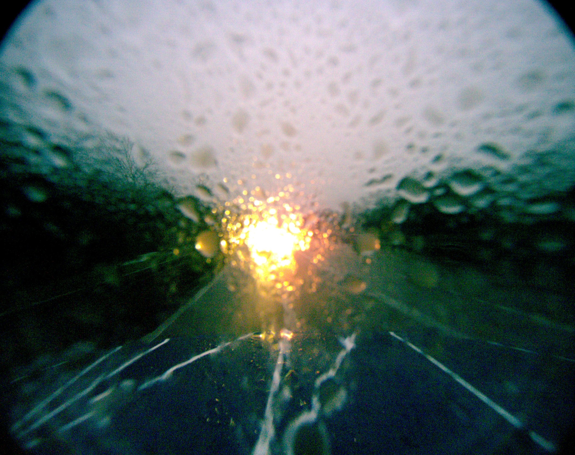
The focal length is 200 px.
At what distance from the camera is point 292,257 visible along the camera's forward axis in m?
11.5

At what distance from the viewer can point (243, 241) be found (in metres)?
23.2

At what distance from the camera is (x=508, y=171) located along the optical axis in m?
37.4

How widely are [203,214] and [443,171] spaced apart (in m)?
45.9

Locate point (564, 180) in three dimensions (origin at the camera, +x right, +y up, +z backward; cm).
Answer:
(4009, 722, -2939)

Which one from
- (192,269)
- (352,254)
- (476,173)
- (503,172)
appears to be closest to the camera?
(192,269)

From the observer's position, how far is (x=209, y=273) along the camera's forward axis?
288 inches

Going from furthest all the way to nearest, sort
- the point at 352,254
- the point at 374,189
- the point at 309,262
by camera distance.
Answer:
the point at 374,189
the point at 352,254
the point at 309,262

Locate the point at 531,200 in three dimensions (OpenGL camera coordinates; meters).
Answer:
(37.76, 4.46, -31.41)

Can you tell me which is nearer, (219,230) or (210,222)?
(210,222)

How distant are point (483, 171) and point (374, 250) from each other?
36.6 metres

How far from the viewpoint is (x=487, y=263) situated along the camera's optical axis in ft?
31.9

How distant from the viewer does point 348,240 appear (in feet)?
80.5

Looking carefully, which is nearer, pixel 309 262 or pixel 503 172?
pixel 309 262

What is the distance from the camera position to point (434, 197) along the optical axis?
38937mm

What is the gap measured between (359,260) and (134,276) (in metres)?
9.77

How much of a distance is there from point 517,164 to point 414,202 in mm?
18426

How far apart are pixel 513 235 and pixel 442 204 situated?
10.9 metres

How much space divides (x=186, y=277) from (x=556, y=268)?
14685mm

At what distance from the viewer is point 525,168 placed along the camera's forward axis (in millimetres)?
32328

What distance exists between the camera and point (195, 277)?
6587mm

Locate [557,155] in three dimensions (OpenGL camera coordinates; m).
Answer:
(46.03, 12.61, -34.54)

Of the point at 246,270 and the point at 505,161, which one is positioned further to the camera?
the point at 505,161
